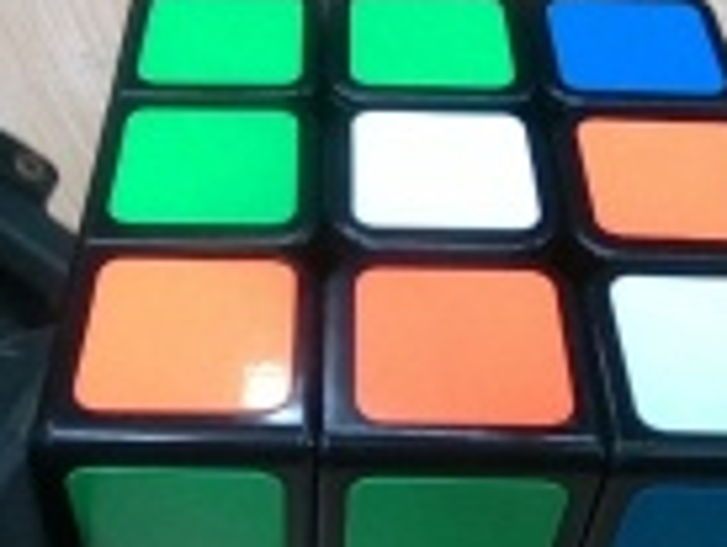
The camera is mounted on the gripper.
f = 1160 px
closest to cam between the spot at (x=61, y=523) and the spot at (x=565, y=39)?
The spot at (x=61, y=523) is closer.
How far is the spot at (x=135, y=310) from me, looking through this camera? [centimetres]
It's roughly 7.4 centimeters from the lens.
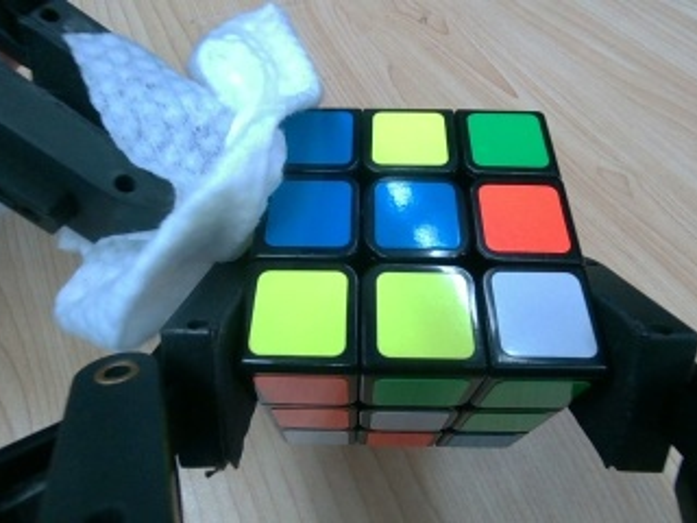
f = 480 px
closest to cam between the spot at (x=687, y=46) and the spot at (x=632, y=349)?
The spot at (x=632, y=349) is closer.
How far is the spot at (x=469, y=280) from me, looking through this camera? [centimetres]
It's roughly 6.8 centimeters from the lens.
